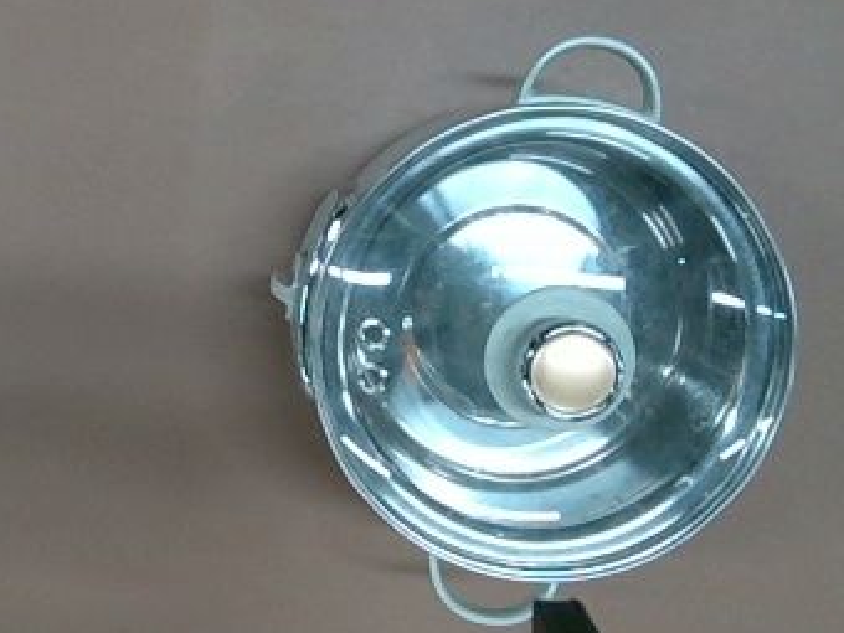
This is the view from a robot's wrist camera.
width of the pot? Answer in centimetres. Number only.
24.2
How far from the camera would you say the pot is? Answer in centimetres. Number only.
44.7
